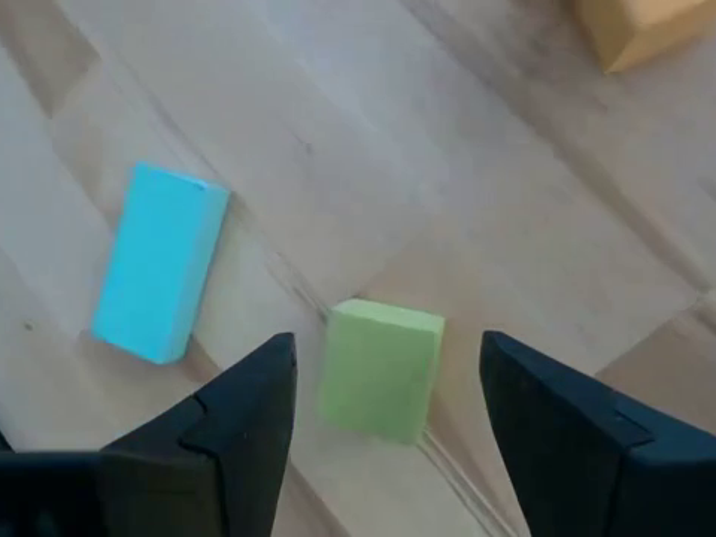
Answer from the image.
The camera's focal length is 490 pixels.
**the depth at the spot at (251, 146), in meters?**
0.161 meters

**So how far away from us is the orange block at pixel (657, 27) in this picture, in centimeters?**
11.0 centimeters

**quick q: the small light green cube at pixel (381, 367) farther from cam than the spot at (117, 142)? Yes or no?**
no

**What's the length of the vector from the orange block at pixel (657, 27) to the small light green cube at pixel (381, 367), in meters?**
0.103 meters

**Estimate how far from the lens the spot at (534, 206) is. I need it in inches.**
5.6 inches

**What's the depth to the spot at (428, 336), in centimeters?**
12.4 centimeters

